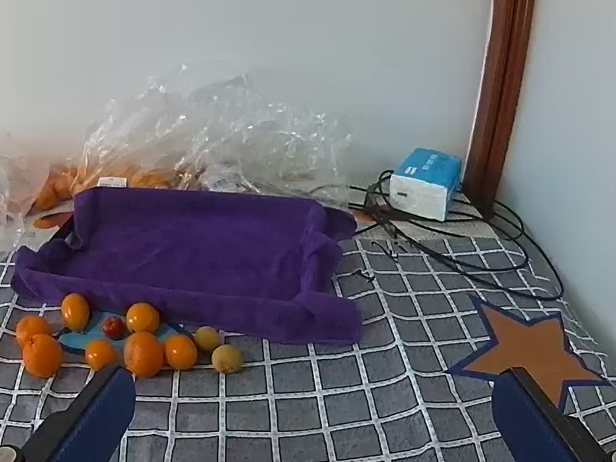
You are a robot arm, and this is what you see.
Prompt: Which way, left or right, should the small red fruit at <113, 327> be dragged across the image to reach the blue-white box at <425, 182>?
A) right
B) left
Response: A)

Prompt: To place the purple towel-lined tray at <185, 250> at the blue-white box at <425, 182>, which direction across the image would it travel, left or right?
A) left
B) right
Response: B)

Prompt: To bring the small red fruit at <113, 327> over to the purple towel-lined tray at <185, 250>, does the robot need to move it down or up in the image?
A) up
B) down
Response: A)

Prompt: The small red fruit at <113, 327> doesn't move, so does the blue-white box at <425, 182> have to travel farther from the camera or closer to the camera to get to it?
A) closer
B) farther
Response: A)

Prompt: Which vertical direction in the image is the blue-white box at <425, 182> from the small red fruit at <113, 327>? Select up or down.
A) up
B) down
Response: A)

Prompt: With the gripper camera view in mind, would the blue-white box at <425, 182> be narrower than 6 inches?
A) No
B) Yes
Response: B)

